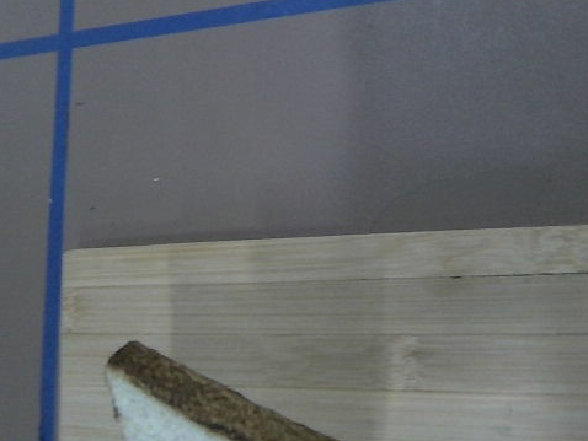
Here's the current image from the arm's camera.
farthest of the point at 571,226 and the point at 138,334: the point at 138,334
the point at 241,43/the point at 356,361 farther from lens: the point at 241,43
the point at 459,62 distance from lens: 26.2 cm
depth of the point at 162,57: 31.0 cm
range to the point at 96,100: 32.0 cm
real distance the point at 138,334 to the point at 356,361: 10.6 cm
